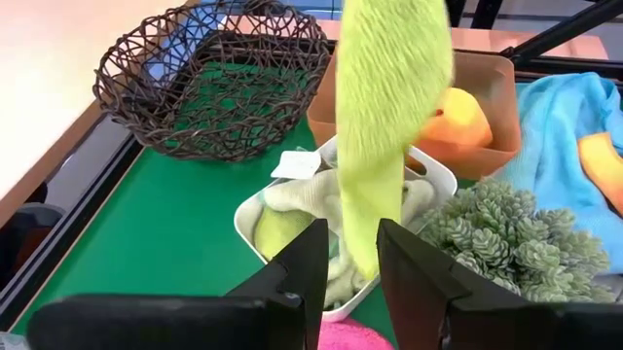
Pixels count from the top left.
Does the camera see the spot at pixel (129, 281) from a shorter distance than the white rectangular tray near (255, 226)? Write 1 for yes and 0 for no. 0
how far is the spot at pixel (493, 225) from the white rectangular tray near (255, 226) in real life about 20.4cm
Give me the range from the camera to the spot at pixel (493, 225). about 23.0cm
